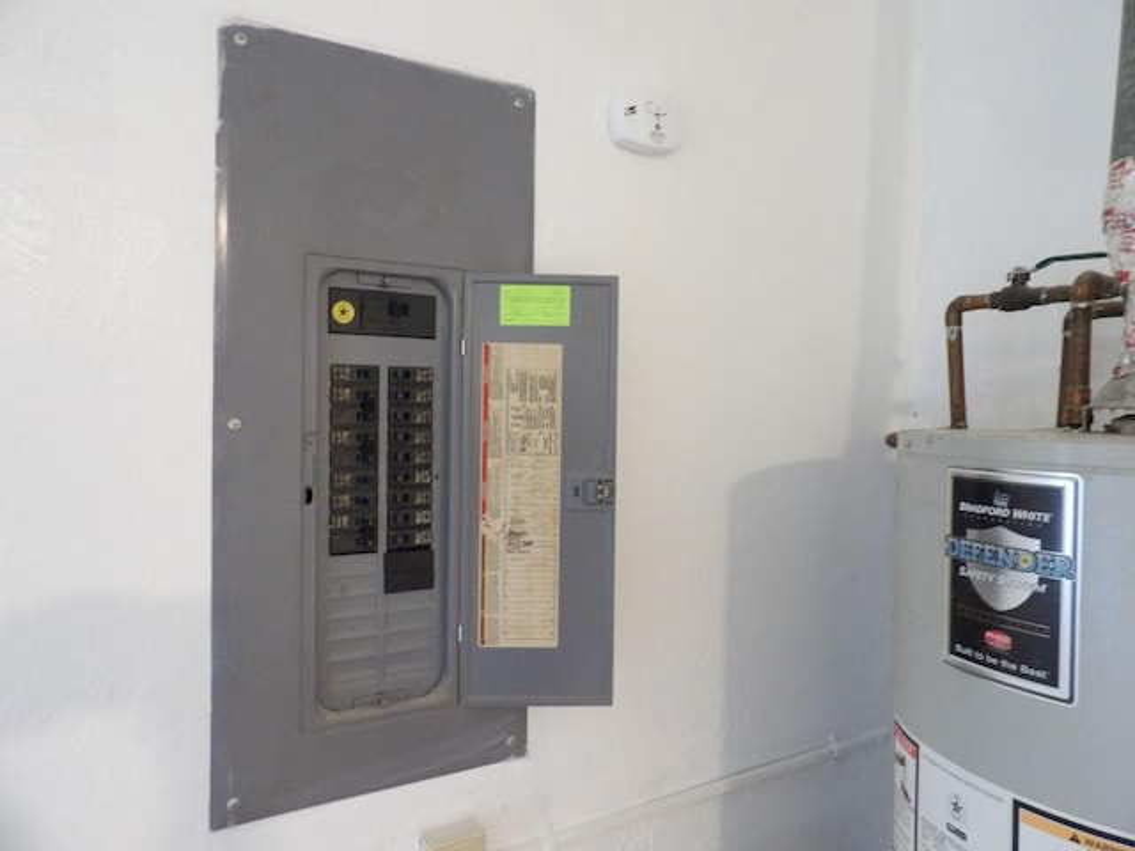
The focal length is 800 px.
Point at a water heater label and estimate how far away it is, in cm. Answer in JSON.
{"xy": [1013, 577], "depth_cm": 78.2}
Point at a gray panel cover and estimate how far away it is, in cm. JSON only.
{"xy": [275, 218], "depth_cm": 90.3}
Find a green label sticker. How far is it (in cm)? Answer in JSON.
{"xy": [536, 305], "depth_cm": 101.0}
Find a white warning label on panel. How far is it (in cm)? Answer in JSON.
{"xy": [522, 495], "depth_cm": 101.9}
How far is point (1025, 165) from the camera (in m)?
1.351
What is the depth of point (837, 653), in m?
1.336
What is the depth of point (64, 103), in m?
0.824
